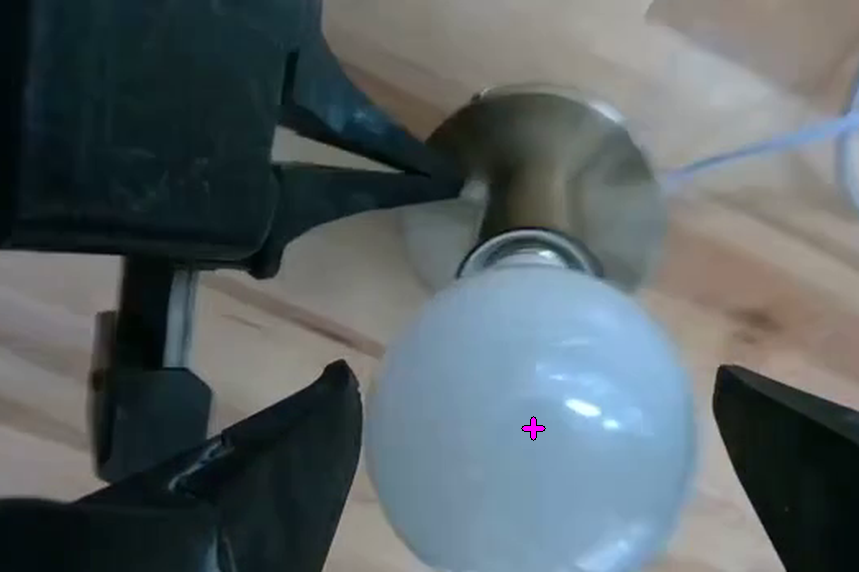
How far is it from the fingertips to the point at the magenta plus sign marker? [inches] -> 0.9
